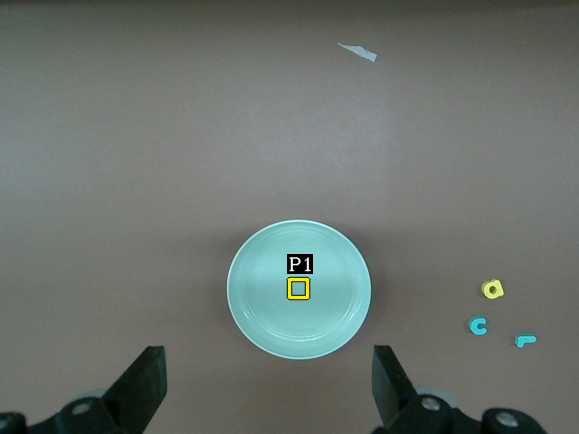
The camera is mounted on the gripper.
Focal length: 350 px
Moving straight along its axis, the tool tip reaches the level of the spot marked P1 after 334 millimetres.
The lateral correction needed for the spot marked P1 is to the right.
